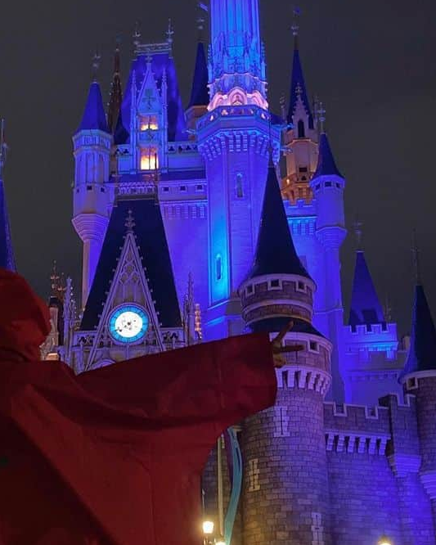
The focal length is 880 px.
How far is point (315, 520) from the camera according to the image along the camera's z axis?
2888cm

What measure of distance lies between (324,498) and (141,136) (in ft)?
77.0

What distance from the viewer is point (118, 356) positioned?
114 feet

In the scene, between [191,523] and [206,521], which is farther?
[206,521]

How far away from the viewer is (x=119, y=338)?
35336 millimetres

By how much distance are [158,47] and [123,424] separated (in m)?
51.7

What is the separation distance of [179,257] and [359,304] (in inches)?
489

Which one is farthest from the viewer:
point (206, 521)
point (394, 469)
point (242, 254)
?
point (242, 254)

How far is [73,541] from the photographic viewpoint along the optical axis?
2.56 meters

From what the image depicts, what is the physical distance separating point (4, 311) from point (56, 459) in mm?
578

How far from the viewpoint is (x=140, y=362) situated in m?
2.95

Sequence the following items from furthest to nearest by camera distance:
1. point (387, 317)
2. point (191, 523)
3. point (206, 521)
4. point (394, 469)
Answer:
point (387, 317)
point (394, 469)
point (206, 521)
point (191, 523)

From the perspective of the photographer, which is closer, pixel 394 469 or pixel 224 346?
pixel 224 346

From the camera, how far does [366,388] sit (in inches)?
1646

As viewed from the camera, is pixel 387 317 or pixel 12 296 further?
pixel 387 317

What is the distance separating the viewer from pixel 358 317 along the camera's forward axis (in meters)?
48.3

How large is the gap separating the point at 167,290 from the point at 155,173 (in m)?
8.70

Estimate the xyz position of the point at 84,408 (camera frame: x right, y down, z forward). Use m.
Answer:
(-0.43, 0.44, 2.80)

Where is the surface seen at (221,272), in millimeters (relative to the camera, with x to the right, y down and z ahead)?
(151, 37, 39691)

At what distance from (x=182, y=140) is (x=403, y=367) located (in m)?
17.3

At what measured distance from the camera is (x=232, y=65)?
1680 inches

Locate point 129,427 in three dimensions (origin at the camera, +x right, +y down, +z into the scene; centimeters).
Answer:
(-29, 51, 285)

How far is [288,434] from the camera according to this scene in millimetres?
29712
